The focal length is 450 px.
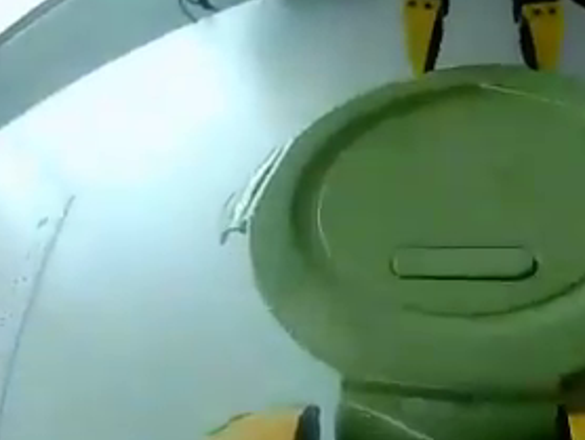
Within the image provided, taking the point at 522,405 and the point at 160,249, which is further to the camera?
the point at 160,249

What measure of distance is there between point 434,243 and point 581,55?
281 mm

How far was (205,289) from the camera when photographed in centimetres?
26.7

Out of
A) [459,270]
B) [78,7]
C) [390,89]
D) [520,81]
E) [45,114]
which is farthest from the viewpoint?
[78,7]

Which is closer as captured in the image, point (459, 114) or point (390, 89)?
point (459, 114)

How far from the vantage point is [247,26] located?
23.97 inches

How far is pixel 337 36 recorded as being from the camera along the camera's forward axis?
1.517 feet

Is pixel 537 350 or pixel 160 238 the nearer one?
pixel 537 350

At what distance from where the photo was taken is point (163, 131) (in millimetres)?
449

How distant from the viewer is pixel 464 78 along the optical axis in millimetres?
192

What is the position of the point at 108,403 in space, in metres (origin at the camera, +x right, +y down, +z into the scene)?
(-0.116, 0.105, 0.235)

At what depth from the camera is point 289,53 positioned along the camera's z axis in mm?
472

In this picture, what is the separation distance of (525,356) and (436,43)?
187mm

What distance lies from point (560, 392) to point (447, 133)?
11.8 centimetres

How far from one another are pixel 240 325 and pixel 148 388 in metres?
0.07

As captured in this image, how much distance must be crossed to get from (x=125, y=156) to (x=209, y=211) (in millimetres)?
182

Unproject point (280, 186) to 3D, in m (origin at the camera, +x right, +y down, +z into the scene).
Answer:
(-0.005, -0.013, 0.177)

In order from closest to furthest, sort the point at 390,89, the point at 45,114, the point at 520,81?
the point at 520,81 → the point at 390,89 → the point at 45,114

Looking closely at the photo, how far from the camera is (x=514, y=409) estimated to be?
89mm

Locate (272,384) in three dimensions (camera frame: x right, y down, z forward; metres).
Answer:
(-0.013, 0.078, 0.206)

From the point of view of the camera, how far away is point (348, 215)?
6.30 inches

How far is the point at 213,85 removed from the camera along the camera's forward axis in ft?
1.59

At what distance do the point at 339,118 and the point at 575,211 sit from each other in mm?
112
